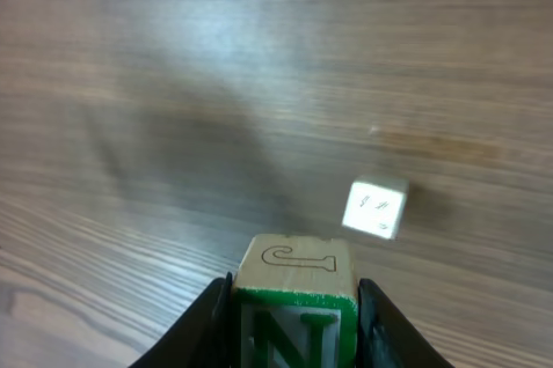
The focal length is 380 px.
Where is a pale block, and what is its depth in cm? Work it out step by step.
Position in the image: (376, 201)
Edge pixels: (349, 197), (402, 210)
Apparent size = √((402 − 349)² + (210 − 197)²) = 55 px
Actual size ≈ 3.2 cm
Distance = focal length × actual size ÷ apparent size = 380 × 3.2 ÷ 55 = 22.1 cm
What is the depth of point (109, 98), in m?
0.369
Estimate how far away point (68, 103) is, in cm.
38.7
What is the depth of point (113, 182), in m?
0.376
